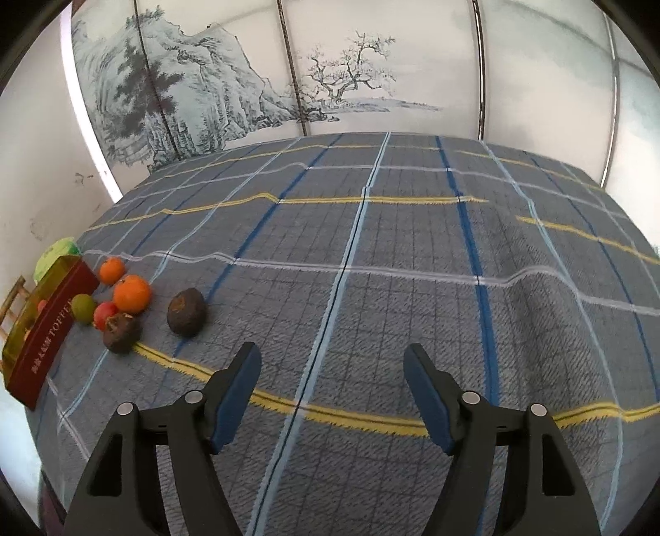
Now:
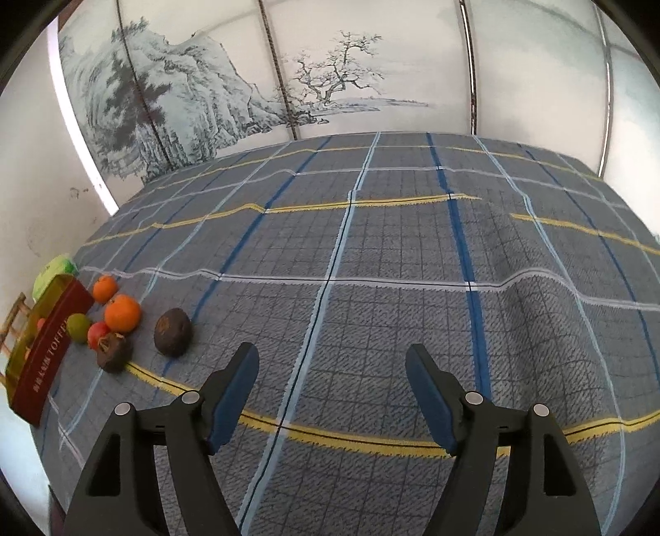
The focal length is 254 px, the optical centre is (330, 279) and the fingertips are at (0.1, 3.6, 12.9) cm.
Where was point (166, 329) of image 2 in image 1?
[181, 308]
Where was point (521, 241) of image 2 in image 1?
[526, 241]
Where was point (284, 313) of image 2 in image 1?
[301, 298]
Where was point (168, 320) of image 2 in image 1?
[184, 299]
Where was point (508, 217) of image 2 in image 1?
[513, 219]
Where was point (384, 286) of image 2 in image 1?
[399, 276]
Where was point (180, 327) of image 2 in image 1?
[196, 306]
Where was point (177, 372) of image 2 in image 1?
[190, 352]
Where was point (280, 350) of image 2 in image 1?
[298, 333]
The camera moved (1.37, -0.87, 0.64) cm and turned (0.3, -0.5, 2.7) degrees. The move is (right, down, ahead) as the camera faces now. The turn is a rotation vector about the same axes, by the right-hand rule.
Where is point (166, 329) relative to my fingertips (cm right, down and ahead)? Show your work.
Match in image 1: (181, 308)
Lens distortion: too large to triangulate
Depth ~ 15.4 cm
Right of the camera ~ -11.9 cm
Down from the camera ~ 3.6 cm
Offset = (right, down, depth) - fingertips = (-11.9, 3.6, 15.4) - (0.1, 3.6, 12.9) = (-12.0, 0.0, 2.5) cm
Between the fingers? no
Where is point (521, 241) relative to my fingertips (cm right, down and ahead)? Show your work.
Match in image 1: (526, 241)
Lens distortion: too large to triangulate
Depth ~ 16.5 cm
Right of the camera ~ 15.8 cm
Down from the camera ~ -3.2 cm
Offset = (right, down, depth) - fingertips = (15.8, -3.2, 16.5) - (0.1, 3.6, 12.9) = (15.7, -6.8, 3.6) cm
Between the fingers? no
